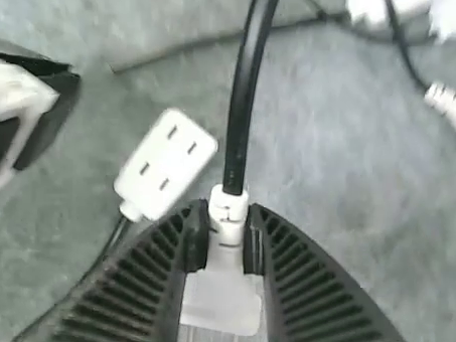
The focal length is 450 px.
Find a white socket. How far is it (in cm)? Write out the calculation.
Location: (164, 166)
Edges: (124, 214), (196, 123)
Apparent span = sqrt((196 - 124)**2 + (214 - 123)**2) = 116 px
True span ~ 5.9 cm
Distance from the camera = focal length * true span / apparent span = 450 * 5.9 / 116 = 22.9 cm
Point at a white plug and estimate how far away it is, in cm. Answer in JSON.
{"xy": [220, 289], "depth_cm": 13.4}
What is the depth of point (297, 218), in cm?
24.5
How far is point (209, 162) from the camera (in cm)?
24.2
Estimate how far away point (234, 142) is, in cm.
11.2
